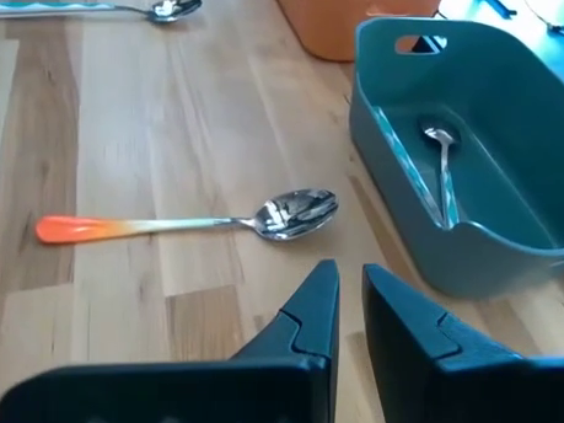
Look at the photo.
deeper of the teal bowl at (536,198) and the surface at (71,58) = The surface at (71,58).
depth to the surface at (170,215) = 10 inches.
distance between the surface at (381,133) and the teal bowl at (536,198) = 5 inches.
